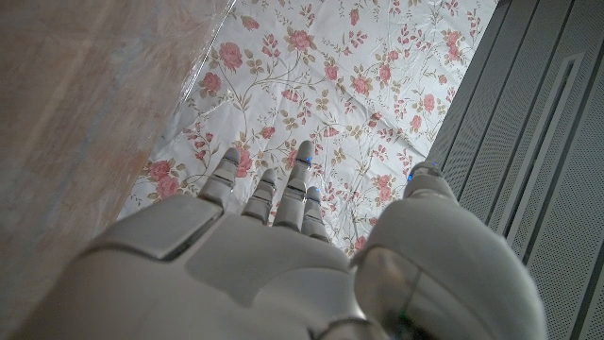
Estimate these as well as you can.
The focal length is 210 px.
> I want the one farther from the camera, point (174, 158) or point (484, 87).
Point (484, 87)
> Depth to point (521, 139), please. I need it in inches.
48.1 inches
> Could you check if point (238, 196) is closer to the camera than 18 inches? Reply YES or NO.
NO
